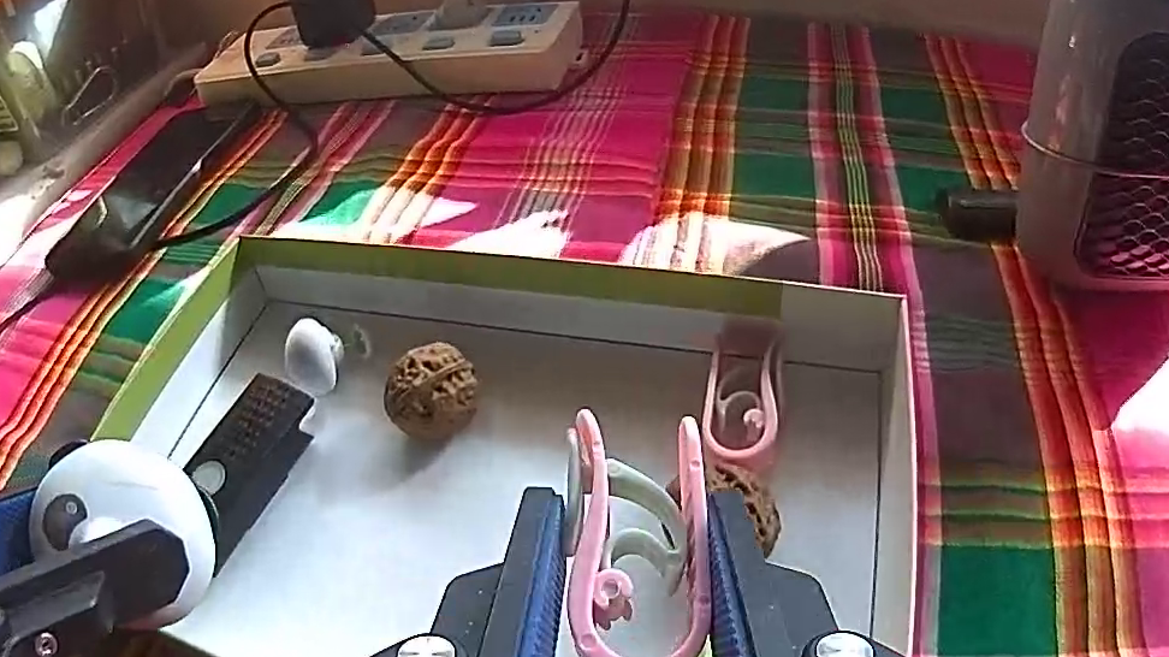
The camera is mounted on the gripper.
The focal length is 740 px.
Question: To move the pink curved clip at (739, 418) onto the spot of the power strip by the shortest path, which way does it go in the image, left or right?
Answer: Left.

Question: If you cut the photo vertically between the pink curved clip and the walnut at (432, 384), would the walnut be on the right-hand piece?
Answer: No.

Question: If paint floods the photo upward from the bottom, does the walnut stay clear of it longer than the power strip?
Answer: No.

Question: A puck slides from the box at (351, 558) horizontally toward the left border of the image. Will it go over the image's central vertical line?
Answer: No.

